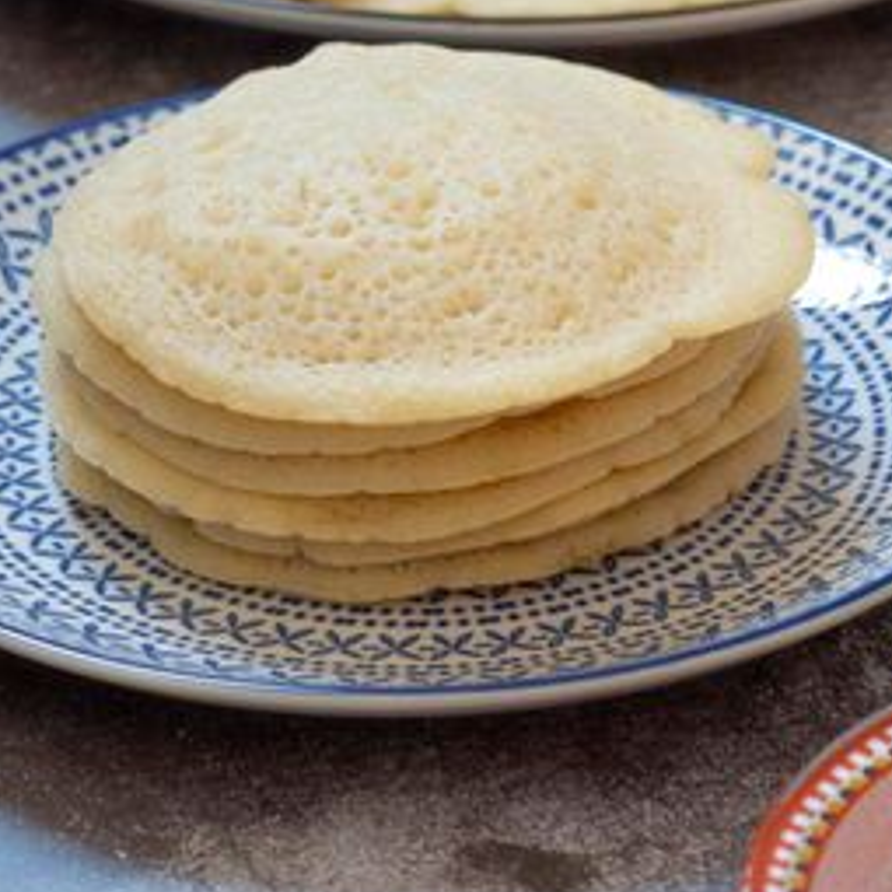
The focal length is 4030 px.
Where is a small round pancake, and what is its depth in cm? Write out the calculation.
Location: (425, 236)
Endpoints: (54, 250), (802, 215)
Size in pixels = sqrt((802 - 54)**2 + (250 - 215)**2) = 749 px
True size ~ 12.6 cm
Distance from the camera = focal length * true size / size in pixels = 4030 * 12.6 / 749 = 67.8 cm
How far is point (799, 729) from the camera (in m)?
0.66
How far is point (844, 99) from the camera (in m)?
0.88
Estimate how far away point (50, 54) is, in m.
0.89
